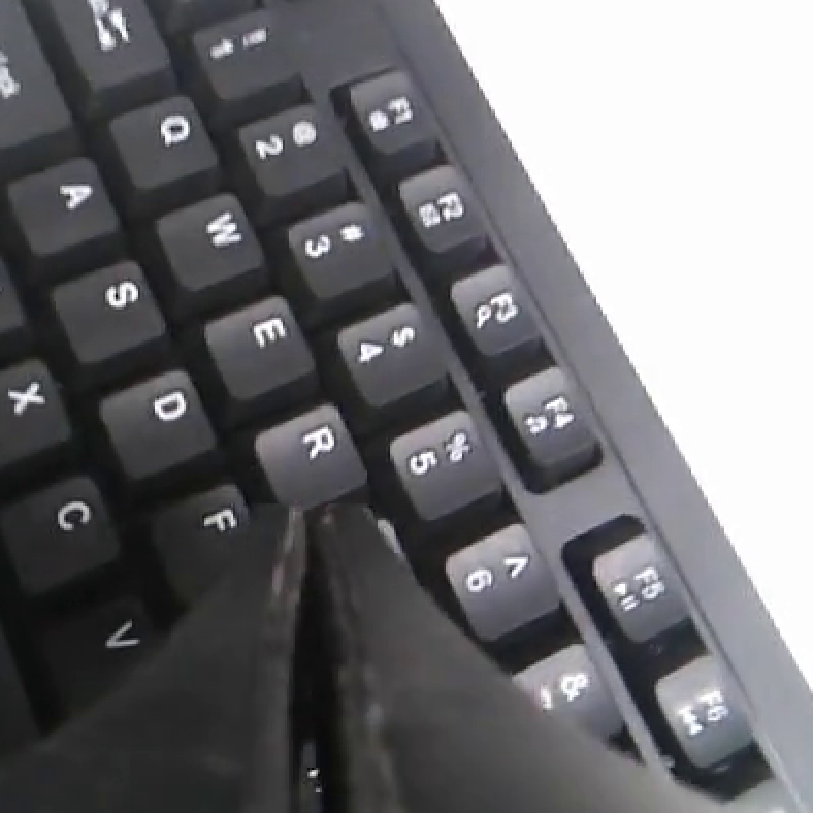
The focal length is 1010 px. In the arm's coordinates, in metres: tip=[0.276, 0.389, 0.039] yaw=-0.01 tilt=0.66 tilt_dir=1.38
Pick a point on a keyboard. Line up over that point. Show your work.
Keyboard: at (50, 263)
Spot straight below the gripper: (270, 633)
Offset right in the picture ≈ -0.036 m
Offset up in the picture ≈ 0.057 m
Picture right, in the arm's axes = (cos(yaw), sin(yaw)) = (cos(-0.01), sin(-0.01)) = (1.000, -0.010)
Picture up, in the arm's axes = (-sin(yaw), cos(yaw)) = (0.010, 1.000)
Move = offset right * picture right + offset up * picture up = -0.036 * (1.000, -0.010) + 0.057 * (0.010, 1.000) = (-0.035, 0.057) m
Goal = tip + move = (0.276, 0.389) + (-0.035, 0.057) = (0.241, 0.446) m
Distance to move = sqrt((-0.035)^2 + 0.057^2) = 0.067 m
Lined up to begin with (within 0.02 m)? 0.067 >= 0.02, so no
